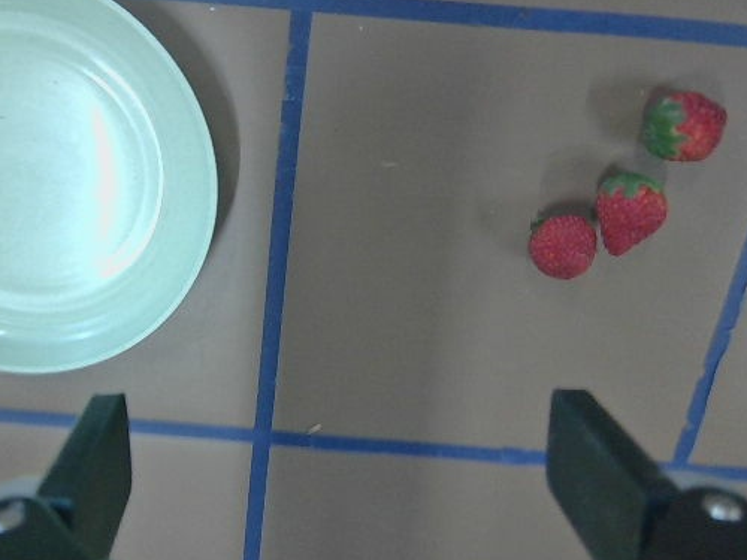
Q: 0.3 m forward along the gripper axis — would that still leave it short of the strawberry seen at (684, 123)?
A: No.
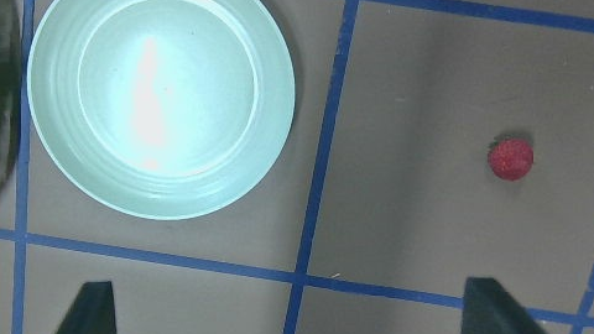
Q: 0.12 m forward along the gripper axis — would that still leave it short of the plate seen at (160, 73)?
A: Yes.
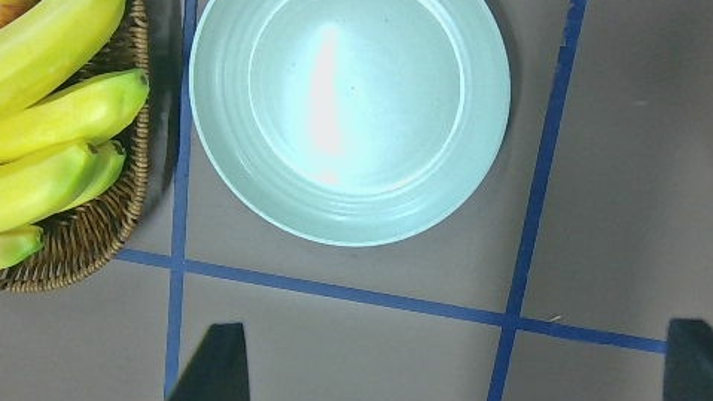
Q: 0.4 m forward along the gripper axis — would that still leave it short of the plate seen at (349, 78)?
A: No.
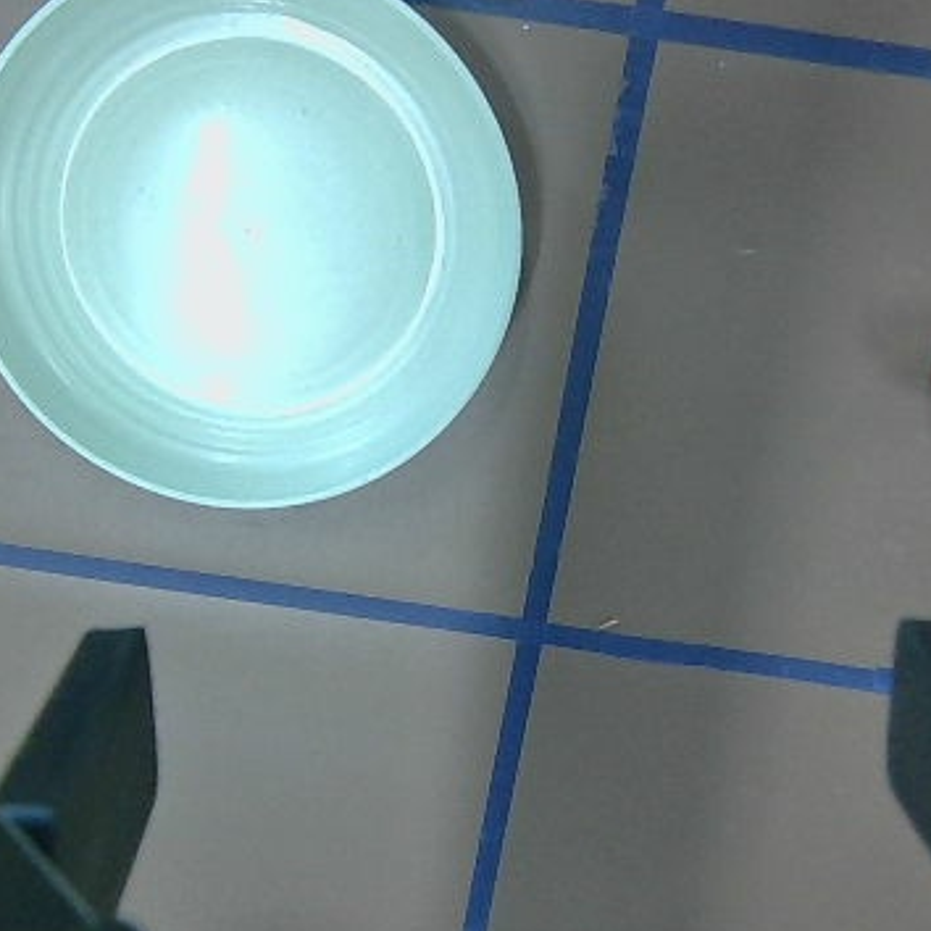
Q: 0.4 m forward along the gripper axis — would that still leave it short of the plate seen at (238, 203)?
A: No.
